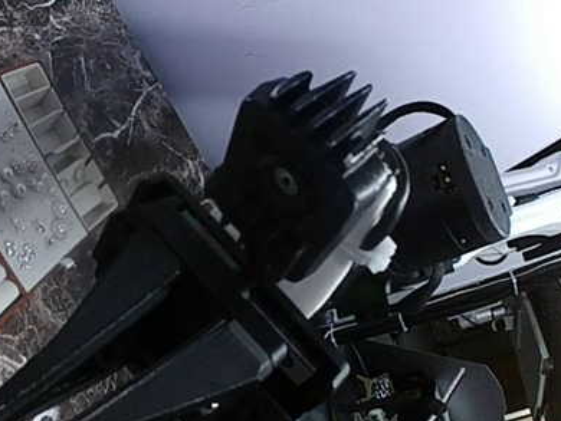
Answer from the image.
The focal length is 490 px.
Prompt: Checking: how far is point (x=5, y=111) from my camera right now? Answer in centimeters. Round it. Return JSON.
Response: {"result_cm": 33}

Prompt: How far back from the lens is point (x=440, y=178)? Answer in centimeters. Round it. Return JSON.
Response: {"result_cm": 19}

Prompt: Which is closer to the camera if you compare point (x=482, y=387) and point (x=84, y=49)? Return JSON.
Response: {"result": "point (x=84, y=49)"}

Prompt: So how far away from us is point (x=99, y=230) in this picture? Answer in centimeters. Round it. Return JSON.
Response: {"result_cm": 42}

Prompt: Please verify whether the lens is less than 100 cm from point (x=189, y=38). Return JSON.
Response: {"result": true}

